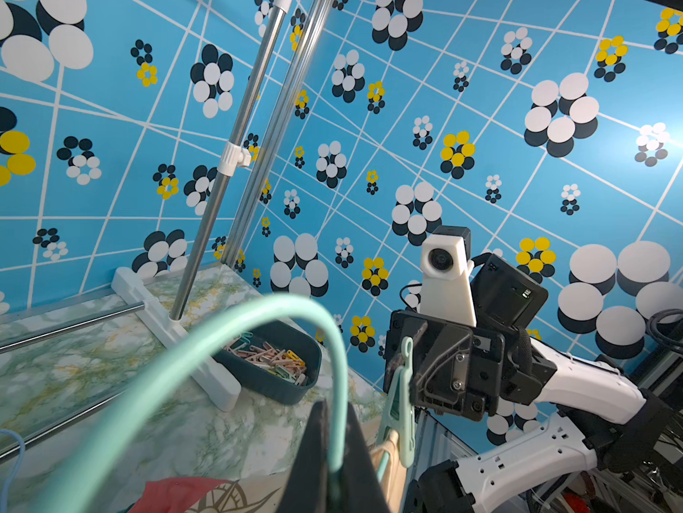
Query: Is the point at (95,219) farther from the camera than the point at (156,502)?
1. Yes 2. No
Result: 1
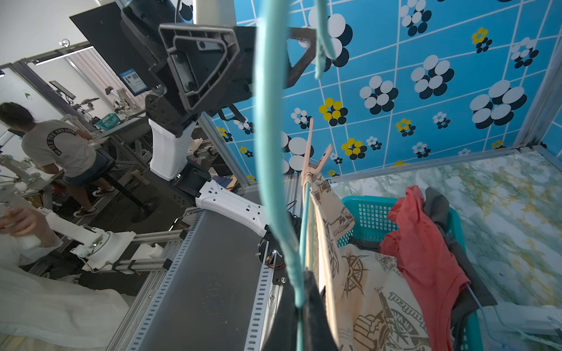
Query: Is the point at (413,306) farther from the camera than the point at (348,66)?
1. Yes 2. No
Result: 2
